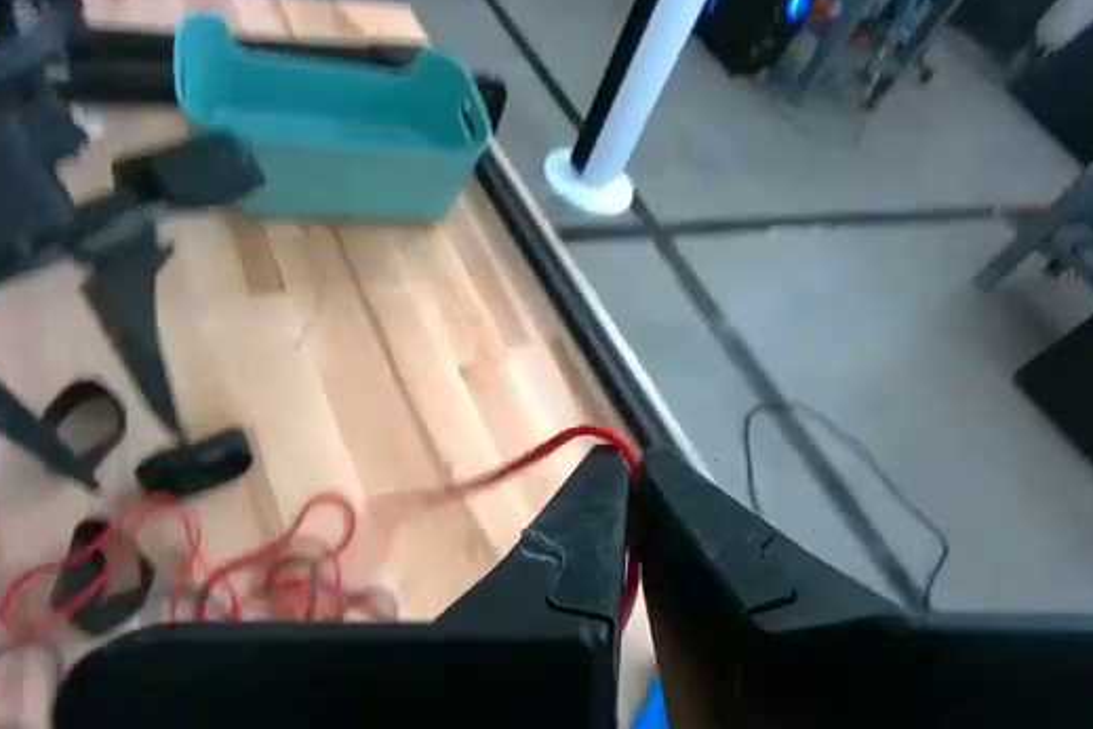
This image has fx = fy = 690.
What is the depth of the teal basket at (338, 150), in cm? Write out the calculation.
Real size ≈ 20.6 cm
Edges: (181, 106), (478, 154)
Size in pixels = sqrt((478 - 181)^2 + (154 - 106)^2) = 301 px
Distance from the camera = focal length * real size / size in pixels = 690 * 20.6 / 301 = 47.2 cm
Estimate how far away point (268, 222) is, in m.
0.481
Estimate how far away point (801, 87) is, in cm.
303.0
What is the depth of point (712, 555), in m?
0.070
